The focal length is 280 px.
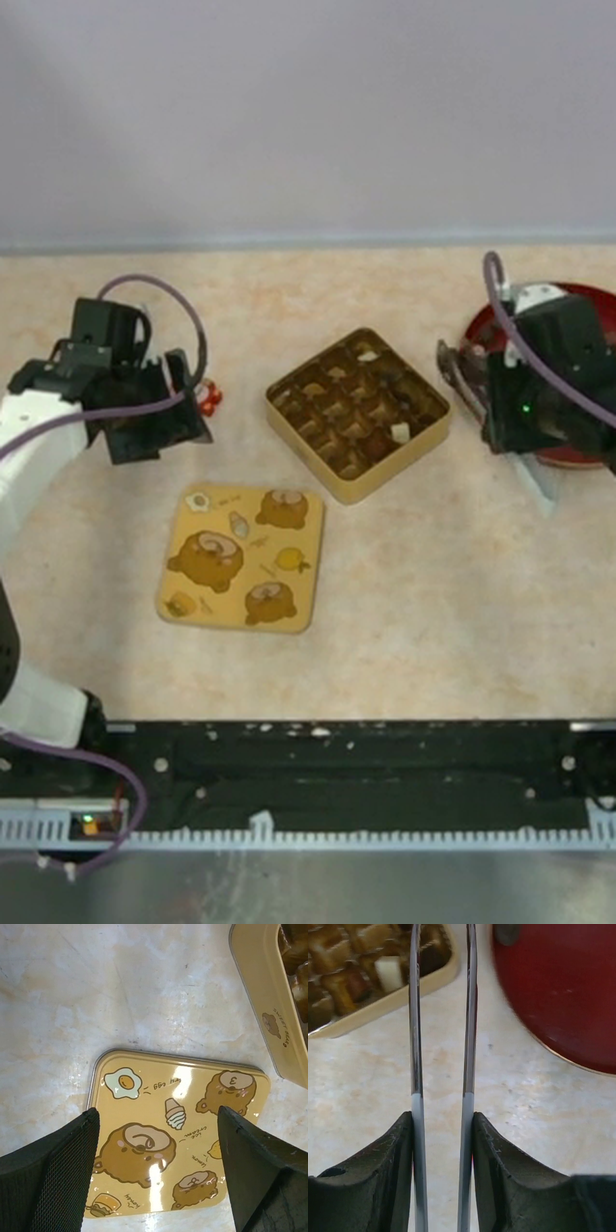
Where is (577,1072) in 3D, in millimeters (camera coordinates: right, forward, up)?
(129, 315, 6)

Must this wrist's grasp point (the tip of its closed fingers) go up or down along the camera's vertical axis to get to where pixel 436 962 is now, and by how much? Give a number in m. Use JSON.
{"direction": "up", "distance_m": 0.136}

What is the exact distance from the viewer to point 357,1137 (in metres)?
0.338

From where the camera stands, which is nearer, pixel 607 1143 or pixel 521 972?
pixel 521 972

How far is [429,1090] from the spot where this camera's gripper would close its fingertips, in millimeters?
179

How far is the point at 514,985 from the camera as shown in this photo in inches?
11.75

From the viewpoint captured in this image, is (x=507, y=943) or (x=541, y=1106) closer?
(x=507, y=943)

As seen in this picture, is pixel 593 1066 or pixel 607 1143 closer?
pixel 593 1066

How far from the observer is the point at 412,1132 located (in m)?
0.126

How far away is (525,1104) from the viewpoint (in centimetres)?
32.3

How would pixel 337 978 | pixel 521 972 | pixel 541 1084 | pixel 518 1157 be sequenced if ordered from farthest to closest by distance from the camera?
1. pixel 541 1084
2. pixel 521 972
3. pixel 337 978
4. pixel 518 1157

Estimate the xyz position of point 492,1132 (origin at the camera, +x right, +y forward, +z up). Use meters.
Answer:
(0.012, 0.112, -0.022)

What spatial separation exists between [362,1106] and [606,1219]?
33.0 cm

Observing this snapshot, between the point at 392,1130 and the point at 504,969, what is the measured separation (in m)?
0.238

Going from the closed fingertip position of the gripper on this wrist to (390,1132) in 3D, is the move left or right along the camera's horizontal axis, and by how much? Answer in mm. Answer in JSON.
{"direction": "left", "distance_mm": 19}

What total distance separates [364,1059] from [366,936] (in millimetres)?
130

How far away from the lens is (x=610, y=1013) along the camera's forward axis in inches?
11.84

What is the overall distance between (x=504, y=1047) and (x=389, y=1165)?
0.252 meters

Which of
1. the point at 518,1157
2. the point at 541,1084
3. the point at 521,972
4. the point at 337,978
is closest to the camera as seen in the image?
the point at 518,1157

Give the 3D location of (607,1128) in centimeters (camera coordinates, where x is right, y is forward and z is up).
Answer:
(16.8, 32.3, -5.9)

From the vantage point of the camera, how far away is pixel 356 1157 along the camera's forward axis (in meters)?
0.085

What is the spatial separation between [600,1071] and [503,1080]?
100 millimetres

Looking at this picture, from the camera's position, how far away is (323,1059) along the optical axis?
32.5cm

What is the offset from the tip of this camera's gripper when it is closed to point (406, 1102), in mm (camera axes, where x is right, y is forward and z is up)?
(-57, 180, -8)

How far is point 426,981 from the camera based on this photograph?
0.256 meters

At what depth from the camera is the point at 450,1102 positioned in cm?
32.7

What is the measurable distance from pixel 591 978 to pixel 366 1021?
9.71 inches
